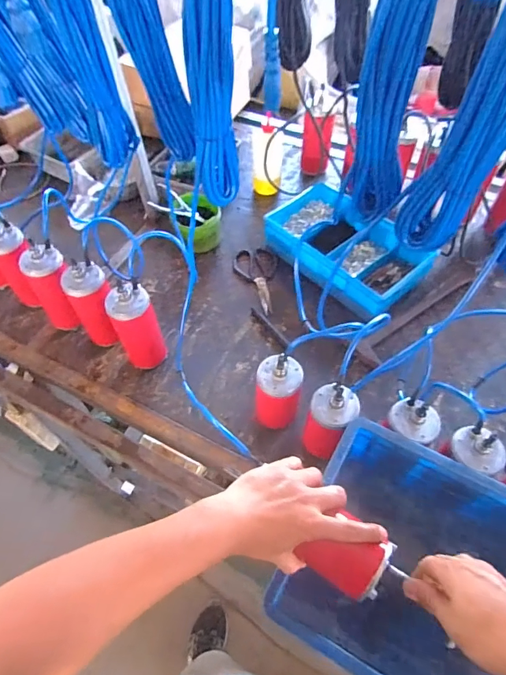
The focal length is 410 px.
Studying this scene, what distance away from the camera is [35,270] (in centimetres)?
74.7

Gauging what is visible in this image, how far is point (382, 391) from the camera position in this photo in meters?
0.784

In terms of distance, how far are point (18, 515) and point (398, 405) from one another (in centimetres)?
143.5

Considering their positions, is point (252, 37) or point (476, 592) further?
point (252, 37)

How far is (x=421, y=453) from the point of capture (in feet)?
1.894

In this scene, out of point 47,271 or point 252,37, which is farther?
point 252,37

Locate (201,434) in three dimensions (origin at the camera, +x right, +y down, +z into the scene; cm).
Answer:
(-9.7, 18.4, 75.3)

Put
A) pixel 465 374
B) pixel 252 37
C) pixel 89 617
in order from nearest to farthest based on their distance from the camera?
pixel 89 617 → pixel 465 374 → pixel 252 37

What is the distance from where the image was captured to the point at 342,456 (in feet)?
1.866

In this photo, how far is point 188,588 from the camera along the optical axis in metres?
1.147

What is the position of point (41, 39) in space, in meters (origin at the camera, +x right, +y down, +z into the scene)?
(-0.280, -0.390, 0.586)

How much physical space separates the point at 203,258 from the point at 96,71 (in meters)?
0.445

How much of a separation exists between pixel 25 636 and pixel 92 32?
673 mm

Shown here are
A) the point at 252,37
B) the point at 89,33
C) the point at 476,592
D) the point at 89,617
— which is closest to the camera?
the point at 89,617

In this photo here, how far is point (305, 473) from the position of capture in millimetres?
469

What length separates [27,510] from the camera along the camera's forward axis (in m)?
1.419

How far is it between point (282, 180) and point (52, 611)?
42.14 inches

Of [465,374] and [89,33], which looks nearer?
[89,33]

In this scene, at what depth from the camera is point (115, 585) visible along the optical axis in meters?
0.331

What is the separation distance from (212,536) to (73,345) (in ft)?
1.933

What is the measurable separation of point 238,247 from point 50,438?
0.647 metres

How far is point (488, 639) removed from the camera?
0.317 meters

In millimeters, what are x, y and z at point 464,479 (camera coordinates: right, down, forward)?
(287, 195, 543)
